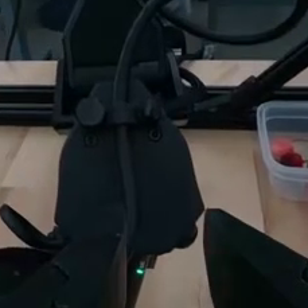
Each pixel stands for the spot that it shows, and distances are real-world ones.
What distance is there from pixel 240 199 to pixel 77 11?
26.9 cm

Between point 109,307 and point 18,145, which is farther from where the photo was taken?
point 18,145

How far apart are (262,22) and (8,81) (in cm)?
231.7

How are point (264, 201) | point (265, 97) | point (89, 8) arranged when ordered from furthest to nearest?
point (265, 97), point (264, 201), point (89, 8)

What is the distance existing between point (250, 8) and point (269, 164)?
2.661 metres

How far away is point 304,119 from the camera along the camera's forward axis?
0.502 metres

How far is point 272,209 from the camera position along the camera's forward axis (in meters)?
0.442

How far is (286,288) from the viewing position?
0.216 feet

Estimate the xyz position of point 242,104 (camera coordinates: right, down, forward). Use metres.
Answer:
(0.104, -0.059, 0.524)

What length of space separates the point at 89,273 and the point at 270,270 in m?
0.029

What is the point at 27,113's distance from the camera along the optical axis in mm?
565

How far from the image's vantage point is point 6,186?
18.81 inches

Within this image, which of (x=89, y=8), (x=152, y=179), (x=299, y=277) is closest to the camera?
(x=299, y=277)

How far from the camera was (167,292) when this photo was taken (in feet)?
1.211

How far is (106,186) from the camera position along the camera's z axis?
0.192 metres

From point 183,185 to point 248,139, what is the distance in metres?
0.356

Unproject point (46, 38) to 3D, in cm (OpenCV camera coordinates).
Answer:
(-64.8, -69.3, 257.2)

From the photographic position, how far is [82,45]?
0.870 ft

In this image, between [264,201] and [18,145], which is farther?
[18,145]

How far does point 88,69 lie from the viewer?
0.269 meters

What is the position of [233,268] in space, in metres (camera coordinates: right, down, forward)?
(0.015, 0.021, 0.083)

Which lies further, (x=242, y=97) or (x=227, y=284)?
(x=242, y=97)

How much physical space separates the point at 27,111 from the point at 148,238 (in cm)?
42.6
